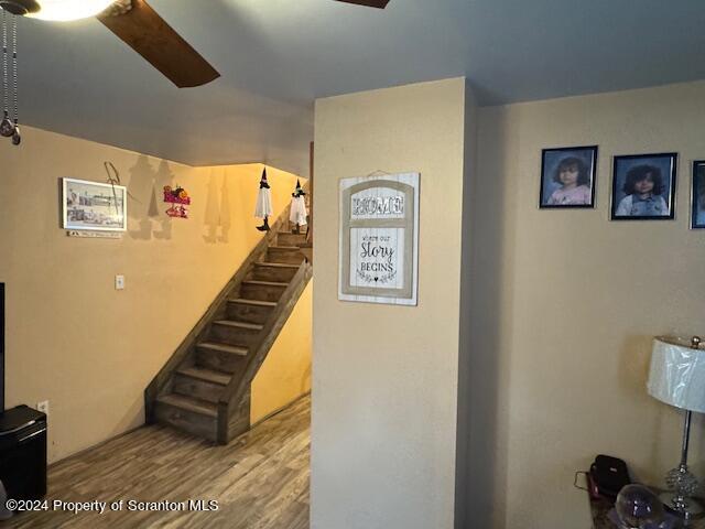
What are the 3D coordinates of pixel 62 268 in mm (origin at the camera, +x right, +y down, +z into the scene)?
(-1917, 25, 2703)

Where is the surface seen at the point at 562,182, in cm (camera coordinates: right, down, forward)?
(92, -36, 179)

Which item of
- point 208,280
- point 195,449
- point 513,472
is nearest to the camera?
point 513,472

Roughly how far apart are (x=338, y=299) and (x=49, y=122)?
2011mm

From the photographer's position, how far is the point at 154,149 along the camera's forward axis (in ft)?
9.61

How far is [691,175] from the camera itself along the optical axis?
5.28ft

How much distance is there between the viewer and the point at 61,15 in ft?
2.87

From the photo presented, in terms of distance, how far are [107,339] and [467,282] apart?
2.65 m

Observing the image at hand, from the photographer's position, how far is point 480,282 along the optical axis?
1.94 meters

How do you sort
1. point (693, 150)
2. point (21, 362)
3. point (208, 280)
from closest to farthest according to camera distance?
point (693, 150) < point (21, 362) < point (208, 280)

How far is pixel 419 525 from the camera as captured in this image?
1.73 metres

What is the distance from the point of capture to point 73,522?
2.20 meters

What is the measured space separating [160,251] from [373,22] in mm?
2762

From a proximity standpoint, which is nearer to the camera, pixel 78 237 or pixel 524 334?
pixel 524 334

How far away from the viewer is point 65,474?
2.63 m

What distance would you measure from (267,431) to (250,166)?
261 cm

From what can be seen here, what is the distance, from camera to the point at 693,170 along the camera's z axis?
5.27 feet

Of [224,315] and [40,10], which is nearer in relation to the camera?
[40,10]

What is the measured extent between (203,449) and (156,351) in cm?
91

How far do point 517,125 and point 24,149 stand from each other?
280 cm

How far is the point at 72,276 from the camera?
2.76m

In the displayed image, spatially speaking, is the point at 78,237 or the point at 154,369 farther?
the point at 154,369

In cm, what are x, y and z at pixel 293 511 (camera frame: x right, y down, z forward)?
(-34, 141, 234)
